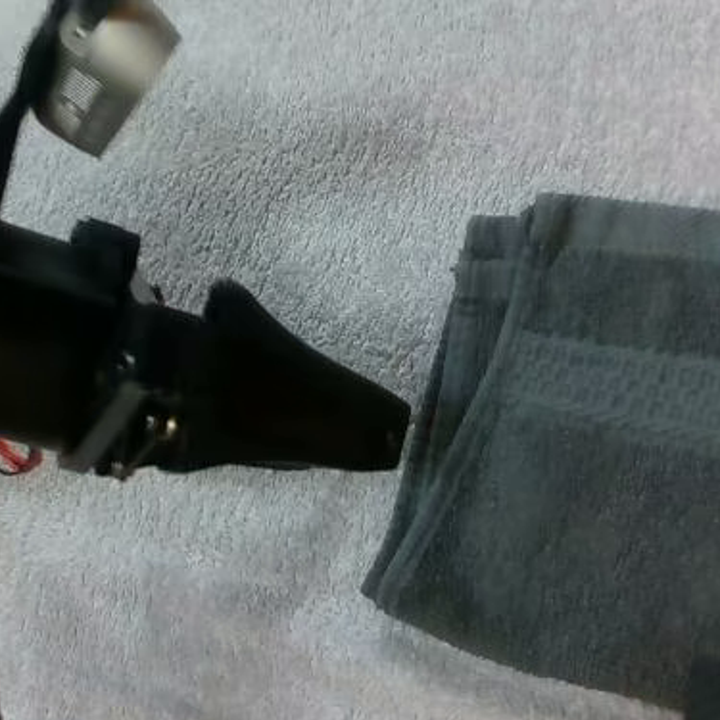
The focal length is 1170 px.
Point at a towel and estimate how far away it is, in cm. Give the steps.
Pixel: (644, 500)
Opposite edges: (614, 692), (640, 201)
Size in pixels = √((640 − 614)² + (692 − 201)²) = 492 px
Physical size ≈ 16.8 cm
Depth = focal length × physical size / size in pixels = 1170 × 16.8 / 492 = 40.0 cm
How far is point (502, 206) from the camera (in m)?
0.432
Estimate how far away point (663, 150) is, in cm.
40.8
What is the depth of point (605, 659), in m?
0.372
